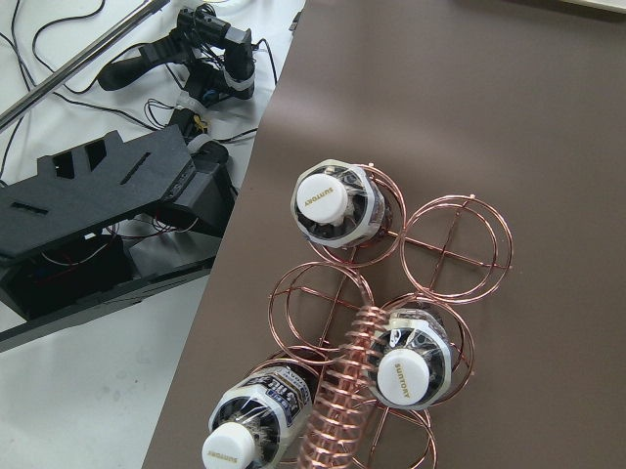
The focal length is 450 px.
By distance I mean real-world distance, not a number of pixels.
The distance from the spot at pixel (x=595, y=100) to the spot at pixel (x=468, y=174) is 15 centimeters.
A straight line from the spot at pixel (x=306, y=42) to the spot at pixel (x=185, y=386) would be 45 centimeters long.
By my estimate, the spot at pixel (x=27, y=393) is 74 centimeters from the camera.
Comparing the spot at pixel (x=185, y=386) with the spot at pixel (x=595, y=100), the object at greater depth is the spot at pixel (x=185, y=386).
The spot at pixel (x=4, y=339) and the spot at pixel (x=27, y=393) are 21 centimeters apart.
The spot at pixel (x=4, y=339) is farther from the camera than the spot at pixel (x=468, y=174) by 8 centimeters.
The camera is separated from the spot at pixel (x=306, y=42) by 55 centimeters.
